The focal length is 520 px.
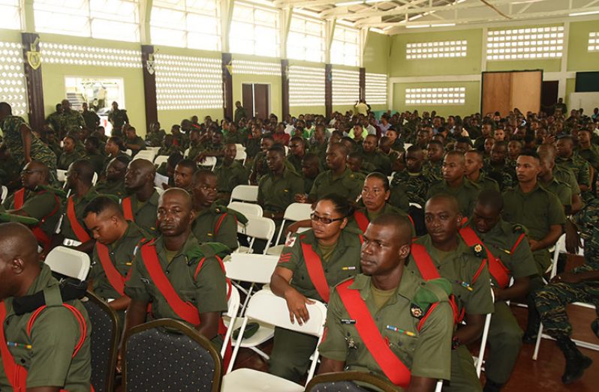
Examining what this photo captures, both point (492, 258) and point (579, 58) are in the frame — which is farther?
point (579, 58)

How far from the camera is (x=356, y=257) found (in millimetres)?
3377

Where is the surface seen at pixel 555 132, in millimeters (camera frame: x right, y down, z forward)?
(5623, -1399, 11469)

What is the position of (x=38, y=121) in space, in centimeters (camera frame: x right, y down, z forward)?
(-583, -168, 1170)

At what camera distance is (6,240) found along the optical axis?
2.05 metres

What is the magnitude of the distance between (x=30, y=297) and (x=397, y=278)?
5.13 ft

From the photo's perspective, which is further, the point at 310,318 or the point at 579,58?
the point at 579,58

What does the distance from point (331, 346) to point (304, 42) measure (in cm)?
1995

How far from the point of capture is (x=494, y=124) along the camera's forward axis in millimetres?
12570

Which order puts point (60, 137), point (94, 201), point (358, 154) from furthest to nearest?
1. point (60, 137)
2. point (358, 154)
3. point (94, 201)

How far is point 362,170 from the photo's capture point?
6.86m

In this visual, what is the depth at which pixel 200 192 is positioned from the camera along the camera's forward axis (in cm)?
438

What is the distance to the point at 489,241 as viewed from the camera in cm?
370

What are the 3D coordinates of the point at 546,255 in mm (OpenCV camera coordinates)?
(2084, 500, 4406)

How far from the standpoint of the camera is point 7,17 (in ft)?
36.0

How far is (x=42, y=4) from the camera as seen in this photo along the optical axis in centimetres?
1161

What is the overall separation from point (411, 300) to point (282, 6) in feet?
58.8

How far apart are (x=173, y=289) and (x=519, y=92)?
25.1 meters

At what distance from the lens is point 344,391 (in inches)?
71.1

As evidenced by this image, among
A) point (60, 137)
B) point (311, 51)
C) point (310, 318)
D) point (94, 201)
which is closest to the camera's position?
point (310, 318)

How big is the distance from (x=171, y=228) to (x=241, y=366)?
4.50 feet

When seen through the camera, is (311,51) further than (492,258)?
Yes

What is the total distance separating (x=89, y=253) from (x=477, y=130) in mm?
11796
